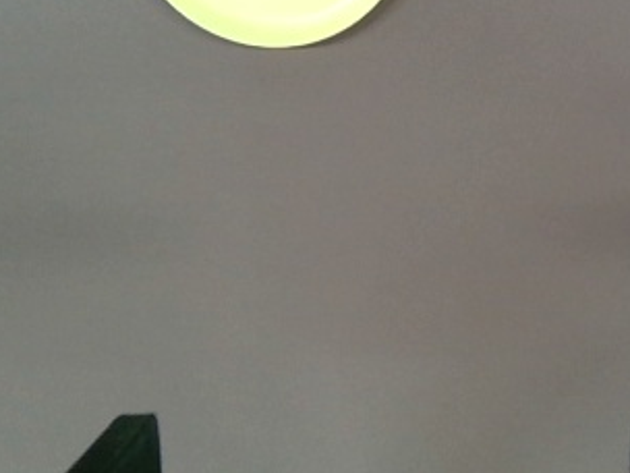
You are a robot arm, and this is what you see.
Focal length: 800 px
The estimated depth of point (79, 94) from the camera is 58 centimeters.
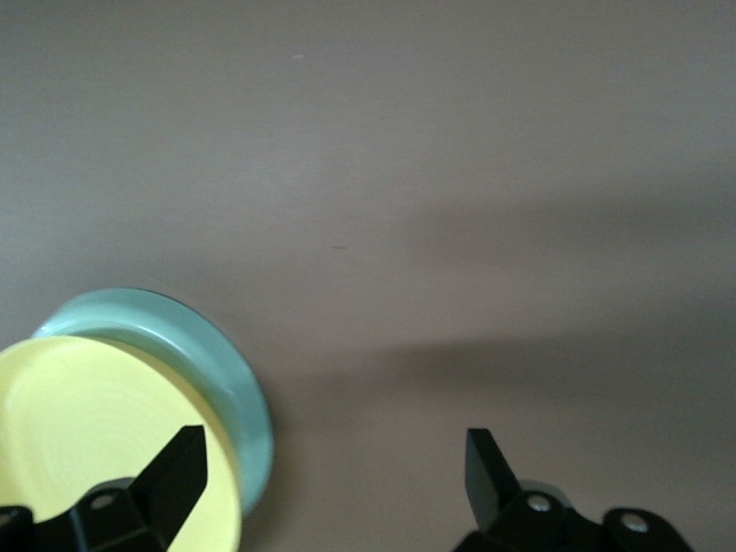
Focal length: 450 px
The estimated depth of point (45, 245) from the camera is 28 centimeters.
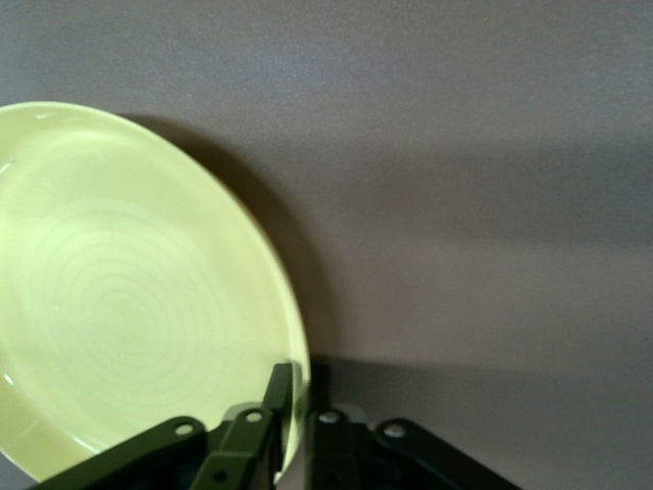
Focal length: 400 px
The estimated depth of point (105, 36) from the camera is 14 centimeters.
